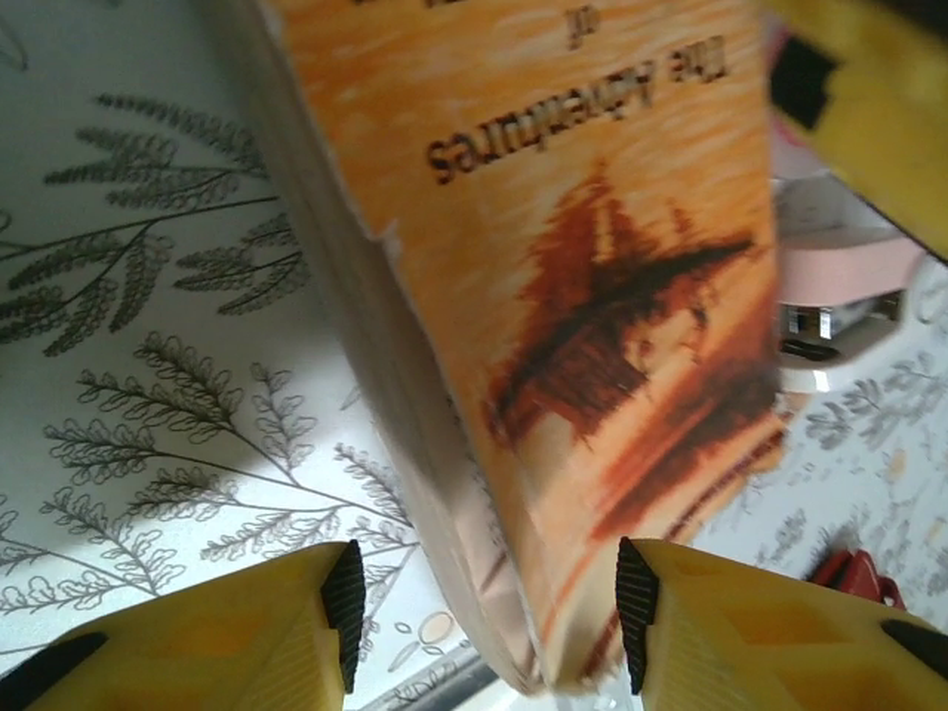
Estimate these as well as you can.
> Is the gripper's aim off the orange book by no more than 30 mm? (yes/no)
no
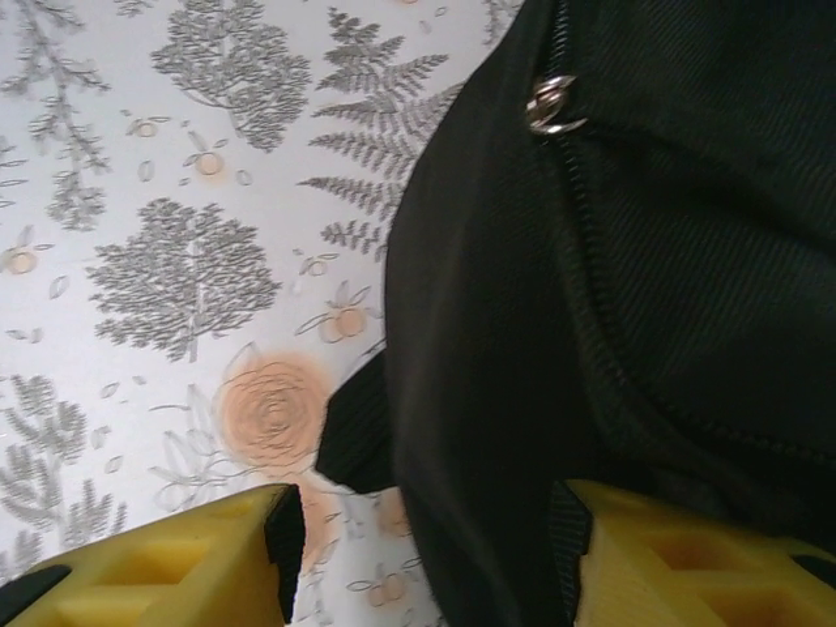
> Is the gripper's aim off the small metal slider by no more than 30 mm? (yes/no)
no
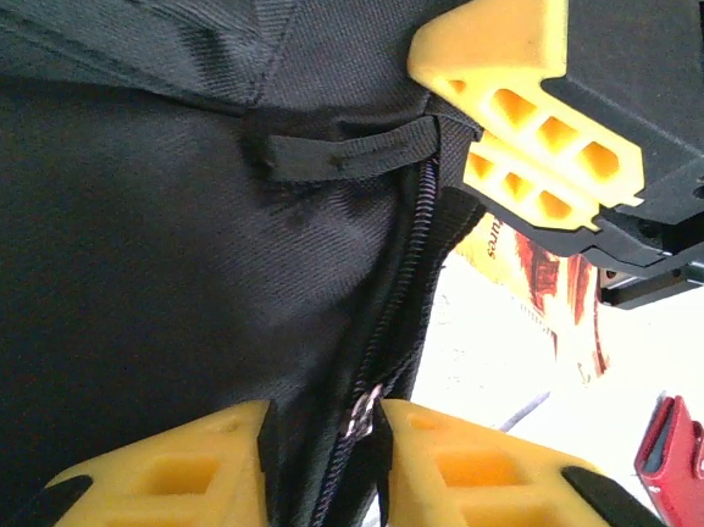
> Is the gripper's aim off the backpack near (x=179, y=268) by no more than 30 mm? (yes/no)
no
